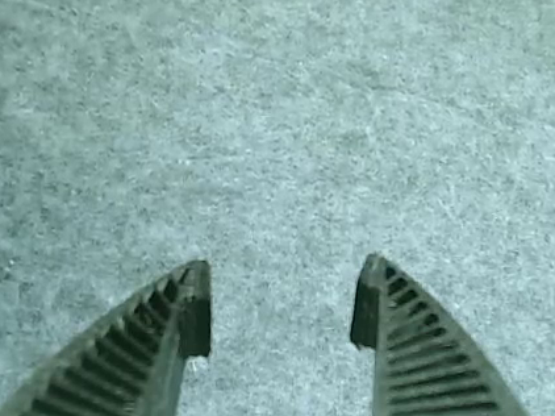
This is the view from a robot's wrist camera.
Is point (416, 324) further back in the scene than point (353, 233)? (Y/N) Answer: N
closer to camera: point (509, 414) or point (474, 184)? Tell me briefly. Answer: Point (509, 414), I think.
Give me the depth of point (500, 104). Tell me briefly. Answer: 0.259m.
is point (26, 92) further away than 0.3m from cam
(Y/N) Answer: N
